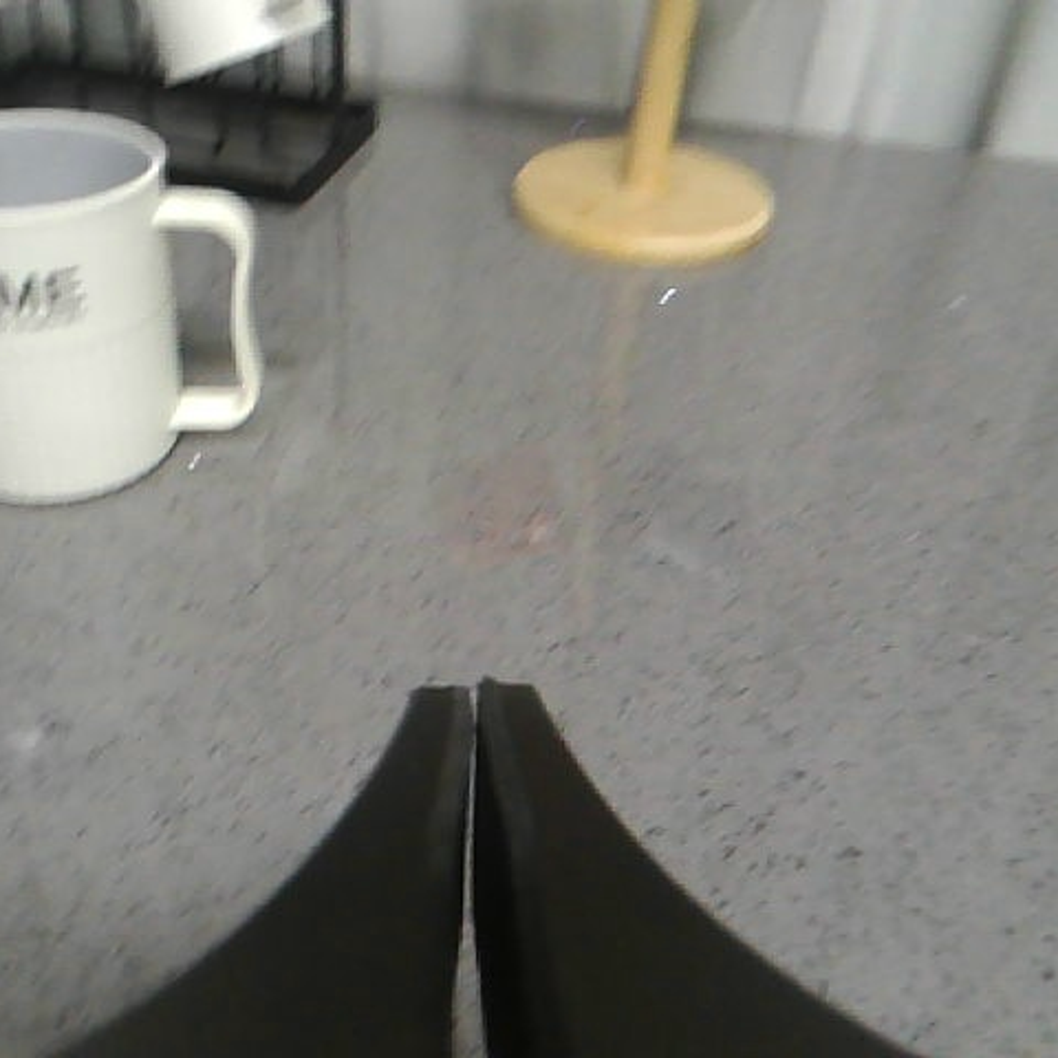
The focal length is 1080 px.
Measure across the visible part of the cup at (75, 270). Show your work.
Actual span ~ 12.4 cm
Edges: (36, 111), (129, 481)
Apparent span = sqrt((129 - 36)**2 + (481 - 111)**2) = 382 px
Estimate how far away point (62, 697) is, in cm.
28.8
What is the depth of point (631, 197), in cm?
56.9
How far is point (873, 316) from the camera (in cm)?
49.3
